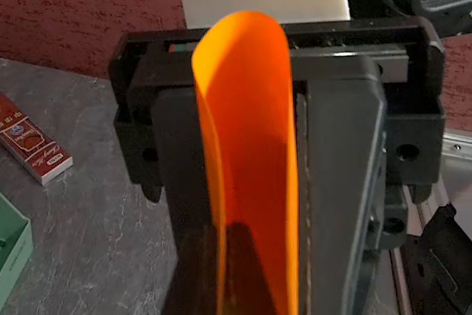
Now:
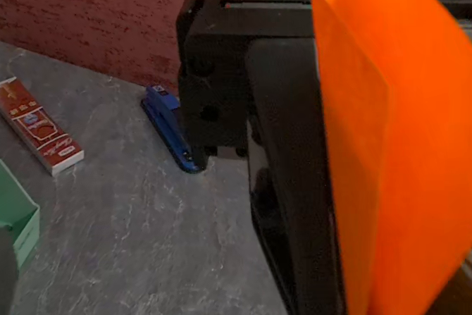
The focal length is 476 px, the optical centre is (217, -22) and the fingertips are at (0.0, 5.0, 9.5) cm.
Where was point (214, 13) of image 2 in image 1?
[157, 58]
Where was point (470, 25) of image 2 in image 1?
[397, 51]
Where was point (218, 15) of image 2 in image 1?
[161, 61]
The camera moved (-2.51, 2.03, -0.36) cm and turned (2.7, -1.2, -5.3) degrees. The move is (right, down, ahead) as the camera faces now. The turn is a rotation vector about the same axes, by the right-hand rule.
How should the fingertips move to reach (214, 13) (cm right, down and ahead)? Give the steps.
Same point in image 1: (157, 58)
Lens distortion: small
Corrected for the turn = (157, 58) rotated by (-2.7, 1.2, 5.3) degrees = (158, 76)
Disparity in y = 76 - 13 = 63 px
Pixels from centre = 76 - (-22) = 98 px
Depth = (focal length × move down - pixels from centre × move ahead) / disparity = (476 × 2.03 - 98 × (-0.36)) / 63 = (966.28 - (-35.28)) / 63 = 1001.56 / 63 = 15.9 cm
Right of the camera = (x - centre x) × depth / focal length = (214 - 217) × 15.9 / 476 = -0.1 cm
Down from the camera = (y - centre y) × depth / focal length = (13 - (-22)) × 15.9 / 476 = 1.2 cm
From the fingertips = (right, down, depth) - fingertips = (-0.1, 1.2, 15.9) - (0.0, 5.0, 9.5) = (-0.1, -3.8, 6.4) cm
Would the fingertips close on that exact spot? no
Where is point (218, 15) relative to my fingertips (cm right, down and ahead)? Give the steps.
Same point in image 1: (161, 61)
Lens distortion: small
Corrected for the turn = (161, 61) rotated by (-2.7, 1.2, 5.3) degrees = (162, 79)
Disparity in y = 79 - 15 = 64 px
Pixels from centre = 79 - (-22) = 101 px
Depth = (focal length × move down - pixels from centre × move ahead) / disparity = (476 × 2.03 - 101 × (-0.36)) / 64 = (966.28 - (-36.36)) / 64 = 1002.64 / 64 = 15.7 cm
Right of the camera = (x - centre x) × depth / focal length = (218 - 217) × 15.7 / 476 = 0.0 cm
Down from the camera = (y - centre y) × depth / focal length = (15 - (-22)) × 15.7 / 476 = 1.2 cm
From the fingertips = (right, down, depth) - fingertips = (0.0, 1.2, 15.7) - (0.0, 5.0, 9.5) = (0.0, -3.8, 6.2) cm
Would the fingertips close on that exact spot? no
